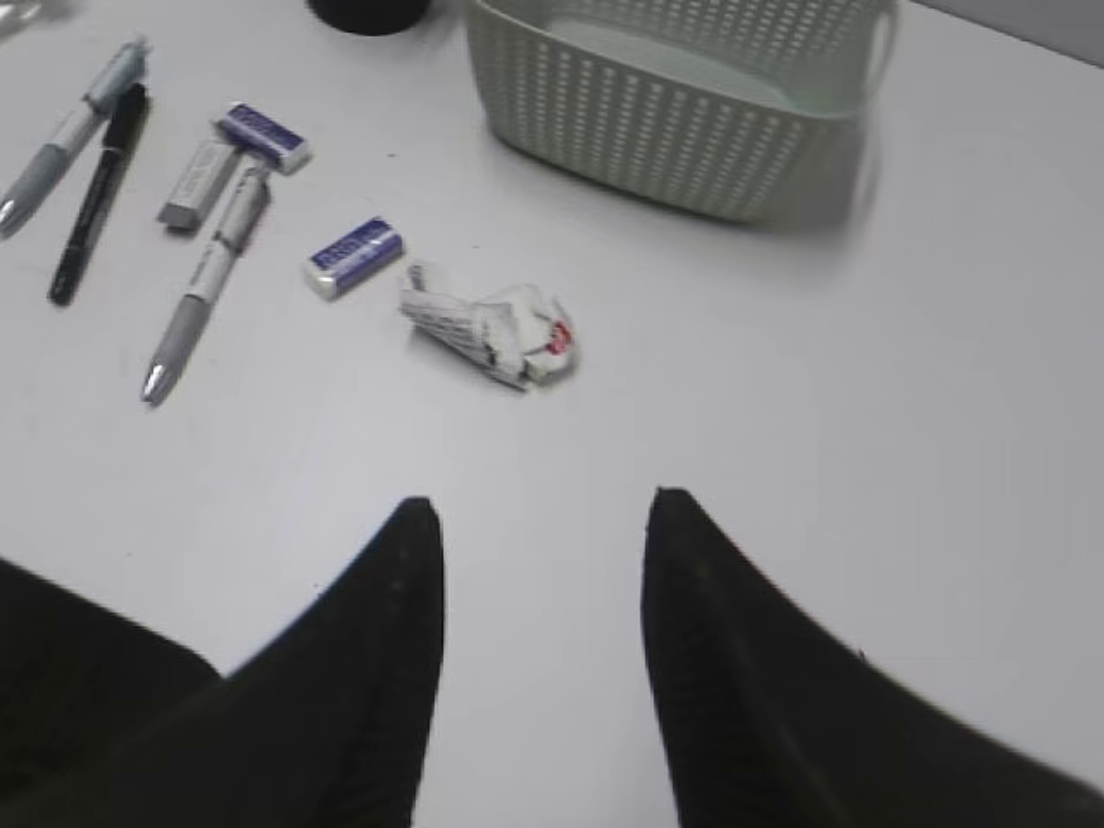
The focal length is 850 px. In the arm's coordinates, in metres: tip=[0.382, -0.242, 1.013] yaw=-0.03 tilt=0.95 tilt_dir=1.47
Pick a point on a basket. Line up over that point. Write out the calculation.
Basket: at (690, 121)
Going straight down, the gripper lands at: (478, 757)
Offset right in the image ≈ 0.089 m
Offset up in the image ≈ 0.267 m
Image right, in the arm's axes = (cos(yaw), sin(yaw)) = (cos(-0.03), sin(-0.03)) = (1.000, -0.030)
Image up, in the arm's axes = (-sin(yaw), cos(yaw)) = (0.030, 1.000)
Move = offset right × image right + offset up × image up = 0.089 × (1.000, -0.030) + 0.267 × (0.030, 1.000) = (0.097, 0.264) m
New position = tip + move = (0.382, -0.242) + (0.097, 0.264) = (0.479, 0.022) m
Distance to move = √(0.097² + 0.264²) = 0.281 m
Lined up already (within 0.02 m)? 0.281 ≥ 0.02, so no
